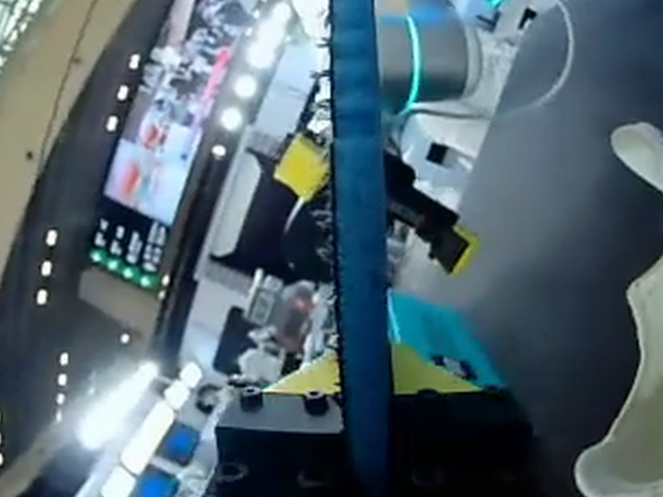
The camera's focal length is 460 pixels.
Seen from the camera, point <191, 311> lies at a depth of twenty-three feet.
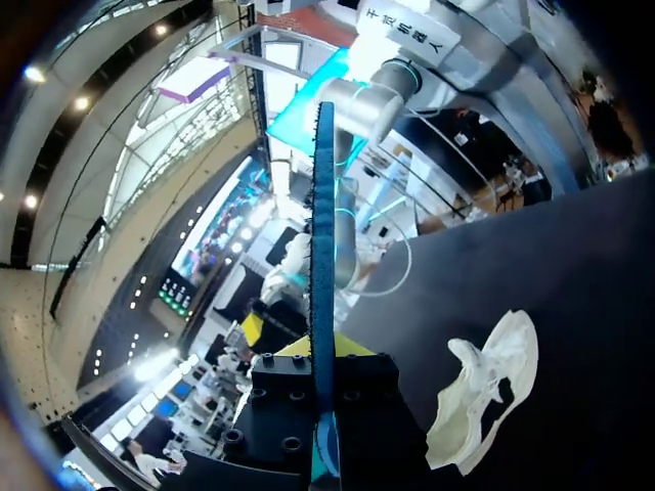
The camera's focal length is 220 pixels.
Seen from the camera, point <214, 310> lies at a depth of nineteen feet.
